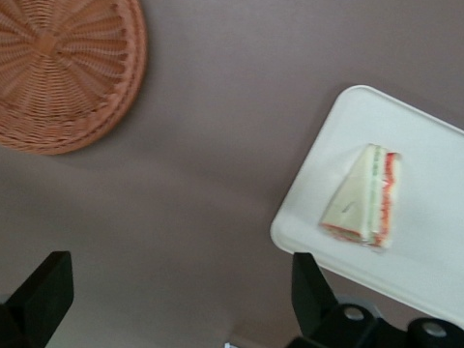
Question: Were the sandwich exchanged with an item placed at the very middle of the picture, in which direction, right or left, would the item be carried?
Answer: right

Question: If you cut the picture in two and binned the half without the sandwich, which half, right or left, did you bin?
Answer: left

